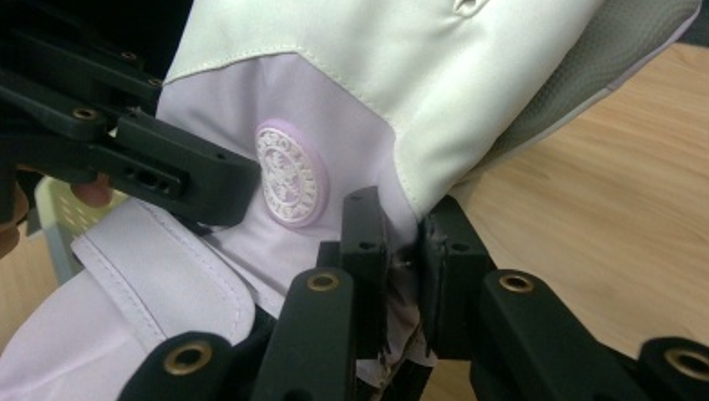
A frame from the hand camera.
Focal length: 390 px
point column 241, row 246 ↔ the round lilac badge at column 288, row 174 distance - 2.3 cm
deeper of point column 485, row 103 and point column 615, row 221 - Point column 615, row 221
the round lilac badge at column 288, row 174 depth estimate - 9.6 cm
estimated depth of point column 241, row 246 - 10.0 cm
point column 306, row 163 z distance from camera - 9.4 cm
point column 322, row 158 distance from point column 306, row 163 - 0.4 cm
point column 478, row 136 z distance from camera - 8.1 cm
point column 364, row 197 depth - 9.2 cm
